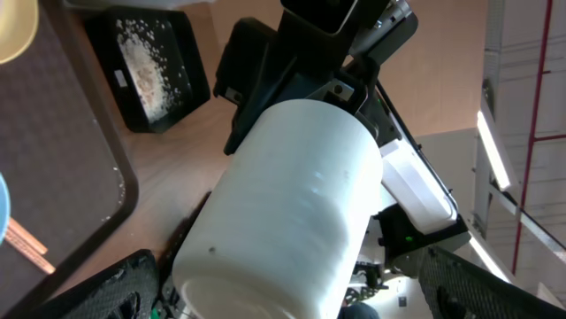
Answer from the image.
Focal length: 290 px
The gap between the jaw tips and the yellow plate at pixel <20, 29> is about 0.356 m.
